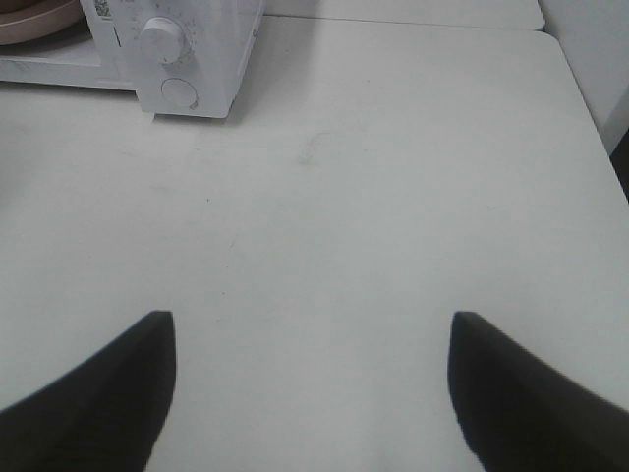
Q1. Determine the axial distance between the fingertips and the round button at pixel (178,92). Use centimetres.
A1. It's 41.3 centimeters.

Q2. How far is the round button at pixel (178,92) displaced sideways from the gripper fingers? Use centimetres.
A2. Roughly 12.9 centimeters left.

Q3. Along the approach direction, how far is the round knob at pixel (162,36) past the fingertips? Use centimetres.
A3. 36.2 centimeters more.

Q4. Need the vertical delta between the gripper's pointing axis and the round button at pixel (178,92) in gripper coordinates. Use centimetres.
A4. Should be 1.2 centimeters up.

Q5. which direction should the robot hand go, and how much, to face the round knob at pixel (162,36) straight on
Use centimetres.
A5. Shift it 12.5 centimeters left and 6.6 centimeters up.

